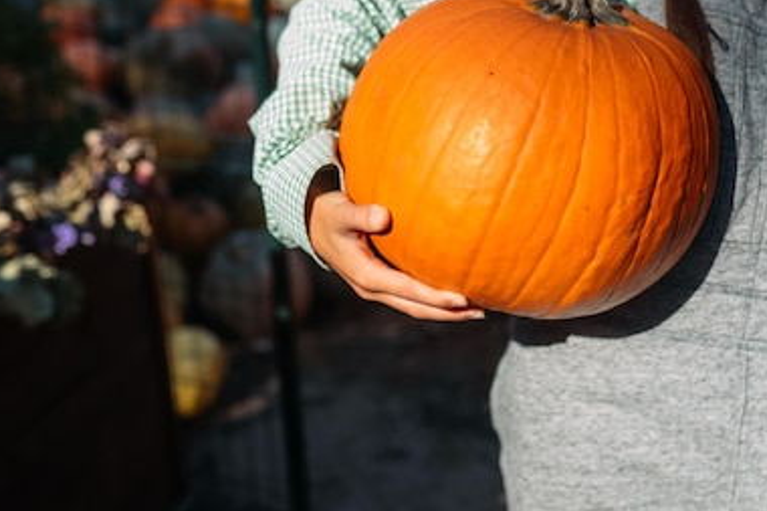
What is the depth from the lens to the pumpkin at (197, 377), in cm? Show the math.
Edges: (185, 323), (196, 416)
Physical size across the view ≈ 34.1 cm
Apparent size = √((196 - 185)² + (416 - 323)²) = 94 px
Focal length ≈ 1090 px
Distance = focal length × physical size / apparent size = 1090 × 34.1 / 94 = 395.4 cm
